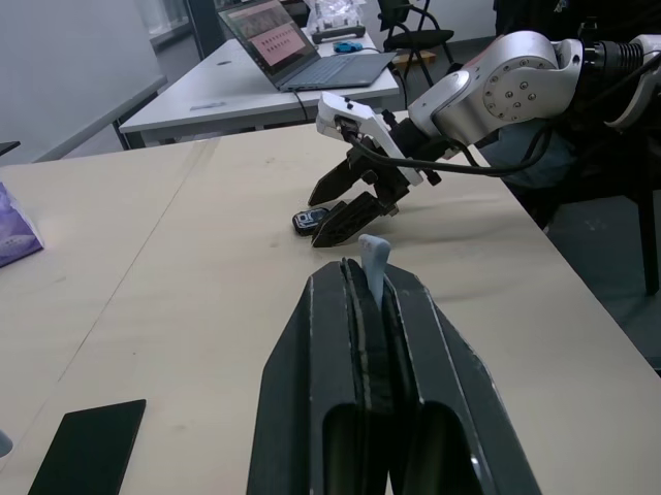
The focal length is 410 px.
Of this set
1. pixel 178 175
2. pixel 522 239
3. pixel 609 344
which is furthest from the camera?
pixel 178 175

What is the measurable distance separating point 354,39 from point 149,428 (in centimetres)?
143.0

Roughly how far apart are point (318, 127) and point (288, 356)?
1.028 ft

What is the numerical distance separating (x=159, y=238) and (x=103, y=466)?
259 millimetres

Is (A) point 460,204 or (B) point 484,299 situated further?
(A) point 460,204

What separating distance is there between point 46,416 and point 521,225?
40.1cm

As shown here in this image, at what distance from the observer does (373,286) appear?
7.8cm

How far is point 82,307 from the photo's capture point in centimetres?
36.7

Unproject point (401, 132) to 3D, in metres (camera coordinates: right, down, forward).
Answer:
(0.064, -0.102, 0.361)

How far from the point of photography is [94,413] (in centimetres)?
26.9

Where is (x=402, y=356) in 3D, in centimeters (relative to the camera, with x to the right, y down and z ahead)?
(1.2, 1.7, 6.4)

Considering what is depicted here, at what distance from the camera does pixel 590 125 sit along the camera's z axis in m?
0.32

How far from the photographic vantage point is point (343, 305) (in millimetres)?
72

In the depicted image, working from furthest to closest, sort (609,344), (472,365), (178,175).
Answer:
(178,175) > (609,344) > (472,365)

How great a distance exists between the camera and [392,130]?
0.37 m

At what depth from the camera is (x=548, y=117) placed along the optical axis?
0.33m

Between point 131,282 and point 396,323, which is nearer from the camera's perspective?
point 396,323

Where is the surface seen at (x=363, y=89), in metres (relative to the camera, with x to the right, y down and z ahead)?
(0.077, -0.357, 0.915)

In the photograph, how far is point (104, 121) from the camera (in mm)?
1125

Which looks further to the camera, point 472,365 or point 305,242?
point 305,242

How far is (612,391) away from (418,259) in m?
0.16

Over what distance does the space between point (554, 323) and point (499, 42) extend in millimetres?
221

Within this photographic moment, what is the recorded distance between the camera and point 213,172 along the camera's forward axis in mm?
581
